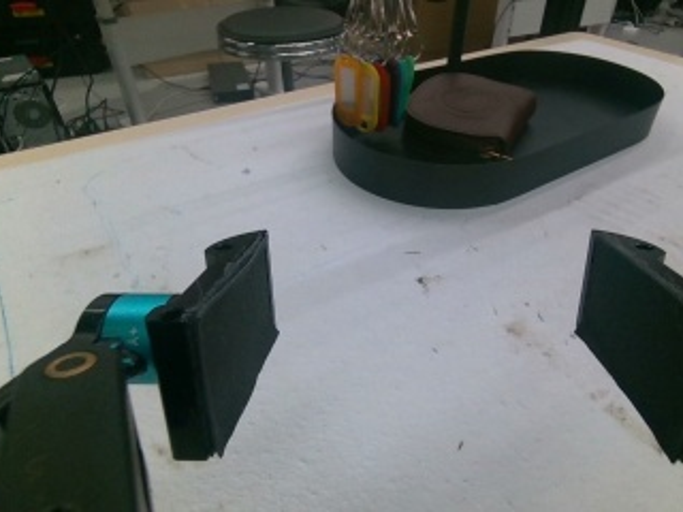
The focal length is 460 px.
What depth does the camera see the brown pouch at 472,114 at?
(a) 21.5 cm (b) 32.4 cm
(b)

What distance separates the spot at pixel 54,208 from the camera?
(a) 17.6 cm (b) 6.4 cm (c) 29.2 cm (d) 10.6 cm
(c)

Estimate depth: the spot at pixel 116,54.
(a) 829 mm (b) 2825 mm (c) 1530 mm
(c)

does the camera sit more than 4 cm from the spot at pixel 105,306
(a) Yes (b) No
(a)

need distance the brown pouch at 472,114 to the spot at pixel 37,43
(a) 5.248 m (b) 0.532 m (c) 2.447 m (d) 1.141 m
(c)

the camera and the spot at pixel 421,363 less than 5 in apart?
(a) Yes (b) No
(b)

